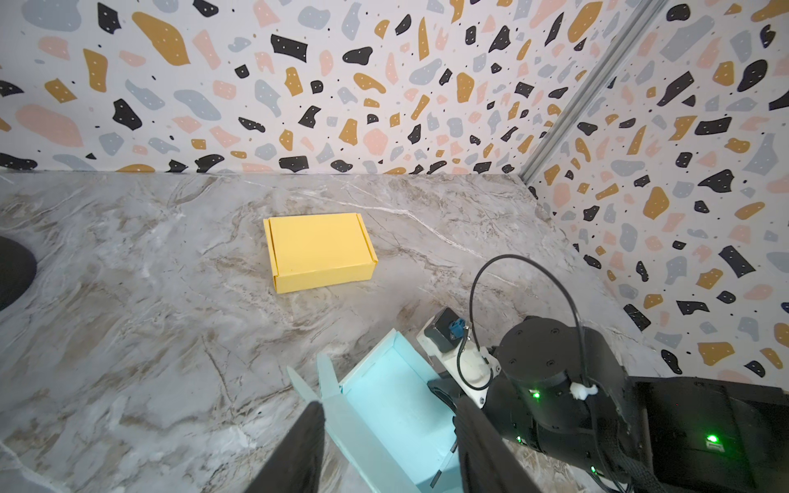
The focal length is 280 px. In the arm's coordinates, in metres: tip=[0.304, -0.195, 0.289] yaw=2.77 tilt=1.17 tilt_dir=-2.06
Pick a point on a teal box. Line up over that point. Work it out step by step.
Teal box: pixel (390, 427)
Going straight down, the gripper lands at: (317, 479)
Offset right in the image ≈ 0.082 m
Offset up in the image ≈ 0.049 m
Image right, in the arm's axes = (cos(yaw), sin(yaw)) = (cos(2.77), sin(2.77)) = (-0.932, 0.363)
Image up, in the arm's axes = (-sin(yaw), cos(yaw)) = (-0.363, -0.932)
Move = offset right · image right + offset up · image up = 0.082 · (-0.932, 0.363) + 0.049 · (-0.363, -0.932) = (-0.094, -0.016) m
New position = tip + move = (0.304, -0.195) + (-0.094, -0.016) = (0.210, -0.211) m
Length of the move = √((-0.094)² + (-0.016)²) = 0.095 m
Already lined up (within 0.02 m)? 0.095 ≥ 0.02, so no
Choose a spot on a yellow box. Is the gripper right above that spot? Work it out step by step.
Yellow box: pixel (321, 252)
Going straight down, the gripper lands at: (317, 479)
Offset right in the image ≈ -0.037 m
Offset up in the image ≈ 0.251 m
Image right, in the arm's axes = (cos(yaw), sin(yaw)) = (cos(2.77), sin(2.77)) = (-0.932, 0.363)
Image up, in the arm's axes = (-sin(yaw), cos(yaw)) = (-0.363, -0.932)
Move = offset right · image right + offset up · image up = -0.037 · (-0.932, 0.363) + 0.251 · (-0.363, -0.932) = (-0.057, -0.247) m
New position = tip + move = (0.304, -0.195) + (-0.057, -0.247) = (0.247, -0.442) m
Length of the move = √((-0.057)² + (-0.247)²) = 0.253 m
Lined up (within 0.02 m)? 0.253 ≥ 0.02, so no
